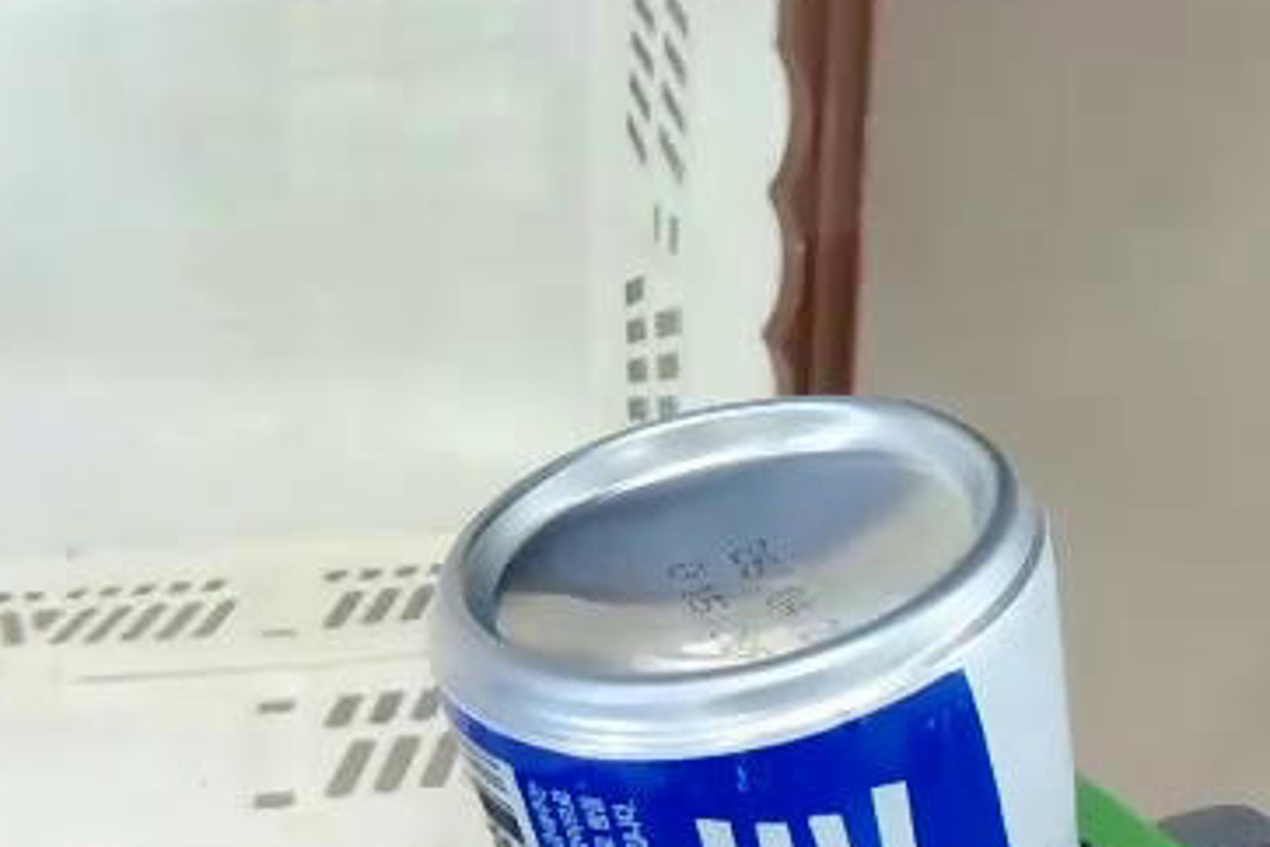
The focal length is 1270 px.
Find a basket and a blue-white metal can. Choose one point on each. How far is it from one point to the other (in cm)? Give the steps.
Basket: pixel (243, 75), depth ≈ 36.8 cm
Blue-white metal can: pixel (750, 663), depth ≈ 8.5 cm
Gap in the image plane ≈ 19.1 cm
Depth gap = 36.8 − 8.5 = 28.3 cm
Distance = √(gap in the image plane² + depth gap²) = √(19.1² + 28.3²) = 34.1 cm
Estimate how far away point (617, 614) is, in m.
0.095
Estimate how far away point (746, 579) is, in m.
0.094
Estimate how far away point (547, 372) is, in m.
0.421
